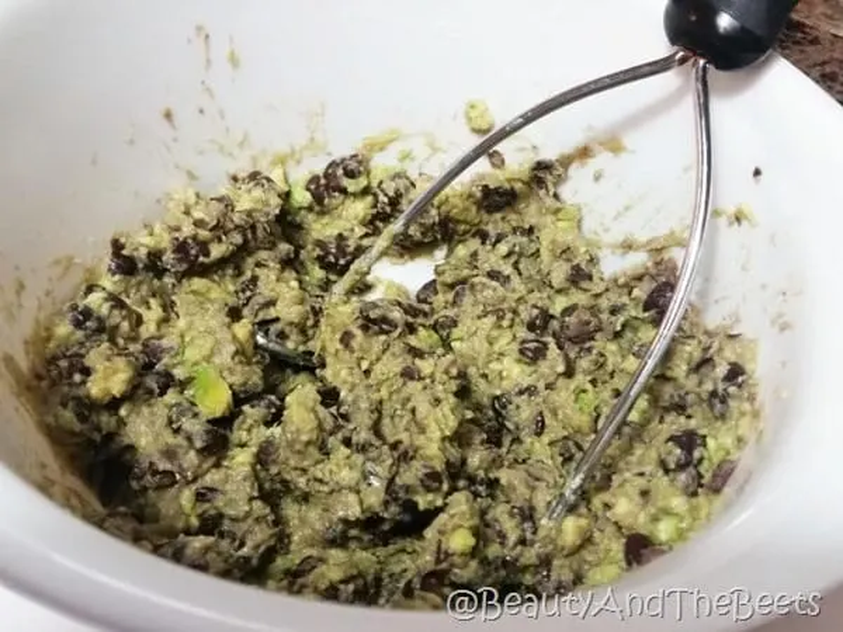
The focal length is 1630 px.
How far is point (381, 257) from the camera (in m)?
0.440
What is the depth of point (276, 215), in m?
0.427
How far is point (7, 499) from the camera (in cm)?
30.0
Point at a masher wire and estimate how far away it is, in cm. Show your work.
Location: (683, 273)
Endpoints: (548, 521), (611, 75)
Apparent size = sqrt((611 - 548)^2 + (521 - 75)^2) = 450 px
True size ≈ 10.5 cm
Distance = focal length * true size / apparent size = 1630 * 10.5 / 450 = 38.0 cm
